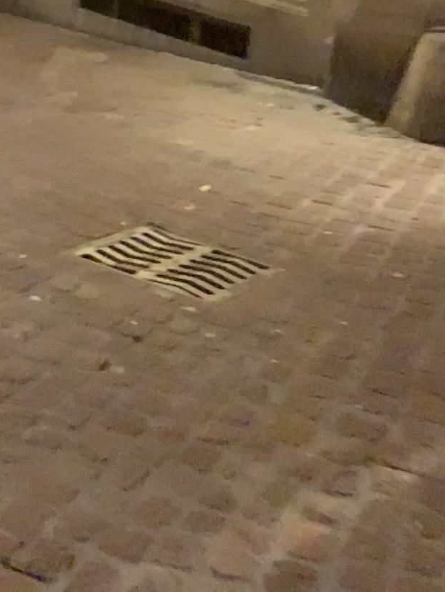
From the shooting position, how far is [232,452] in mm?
2375

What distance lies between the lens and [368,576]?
6.68ft

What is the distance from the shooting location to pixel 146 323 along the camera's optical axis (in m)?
2.90

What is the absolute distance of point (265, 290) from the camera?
124 inches

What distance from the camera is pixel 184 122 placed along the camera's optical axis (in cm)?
461

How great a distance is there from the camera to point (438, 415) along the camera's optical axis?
8.54ft

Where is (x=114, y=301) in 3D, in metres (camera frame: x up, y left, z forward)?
(-0.01, 0.28, 3.00)

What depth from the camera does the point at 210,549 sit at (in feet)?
6.76

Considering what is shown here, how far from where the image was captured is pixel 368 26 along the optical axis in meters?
4.92

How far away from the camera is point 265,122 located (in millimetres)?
4693
